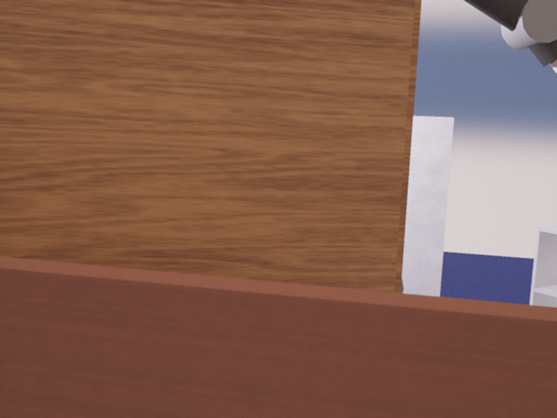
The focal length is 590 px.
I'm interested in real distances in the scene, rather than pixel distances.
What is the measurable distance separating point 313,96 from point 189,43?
0.424ft

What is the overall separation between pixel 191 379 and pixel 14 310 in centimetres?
8.4

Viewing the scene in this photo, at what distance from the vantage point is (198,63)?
0.560 m

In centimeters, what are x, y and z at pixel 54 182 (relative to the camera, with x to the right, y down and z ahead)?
(-20.7, -2.5, 54.9)

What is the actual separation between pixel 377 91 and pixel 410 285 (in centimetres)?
154.0

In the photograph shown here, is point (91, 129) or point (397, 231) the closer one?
point (91, 129)

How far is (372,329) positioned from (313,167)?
0.377 meters

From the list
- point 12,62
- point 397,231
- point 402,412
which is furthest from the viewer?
point 397,231

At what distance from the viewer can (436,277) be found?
202.5cm

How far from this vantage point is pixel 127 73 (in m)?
0.548

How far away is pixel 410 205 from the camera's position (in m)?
2.014

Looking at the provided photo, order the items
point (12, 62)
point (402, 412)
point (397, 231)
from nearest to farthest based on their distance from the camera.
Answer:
point (402, 412), point (12, 62), point (397, 231)

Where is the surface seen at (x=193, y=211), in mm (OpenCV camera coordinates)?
(-82, 2, 578)

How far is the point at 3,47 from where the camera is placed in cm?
52.5

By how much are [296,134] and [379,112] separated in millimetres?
88

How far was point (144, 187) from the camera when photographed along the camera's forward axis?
565 millimetres

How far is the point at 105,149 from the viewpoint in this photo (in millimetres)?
554

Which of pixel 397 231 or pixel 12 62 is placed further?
pixel 397 231

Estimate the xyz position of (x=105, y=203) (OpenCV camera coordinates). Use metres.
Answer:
(-0.163, -0.006, 0.560)

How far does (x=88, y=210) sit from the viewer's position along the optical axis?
21.97 inches

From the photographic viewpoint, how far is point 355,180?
1.987 ft

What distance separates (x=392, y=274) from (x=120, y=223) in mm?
284
